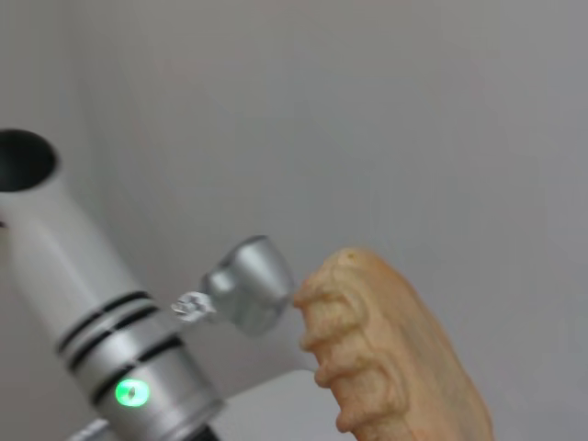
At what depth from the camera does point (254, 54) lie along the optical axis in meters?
0.724

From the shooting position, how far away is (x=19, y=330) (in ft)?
3.409

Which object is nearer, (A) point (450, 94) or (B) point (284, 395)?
(A) point (450, 94)

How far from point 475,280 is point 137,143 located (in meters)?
0.711

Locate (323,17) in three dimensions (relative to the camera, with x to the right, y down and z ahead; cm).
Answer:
(2.6, -22.5, 61.6)

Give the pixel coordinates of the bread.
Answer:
[390,373]

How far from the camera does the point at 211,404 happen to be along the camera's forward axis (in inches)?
11.41

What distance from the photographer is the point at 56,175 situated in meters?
0.327

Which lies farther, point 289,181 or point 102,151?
point 102,151

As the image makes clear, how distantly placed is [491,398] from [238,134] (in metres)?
0.468

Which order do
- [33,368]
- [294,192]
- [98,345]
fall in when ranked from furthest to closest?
[33,368] > [294,192] > [98,345]

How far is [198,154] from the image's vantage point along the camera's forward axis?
87.4 centimetres

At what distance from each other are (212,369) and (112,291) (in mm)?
766

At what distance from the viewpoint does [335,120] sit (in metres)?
0.635

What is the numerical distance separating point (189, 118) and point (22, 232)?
59.4cm

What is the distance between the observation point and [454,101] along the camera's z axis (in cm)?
51.2

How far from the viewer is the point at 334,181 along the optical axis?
25.83 inches

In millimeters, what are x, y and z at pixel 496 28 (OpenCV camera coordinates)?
(163, -161, 468)
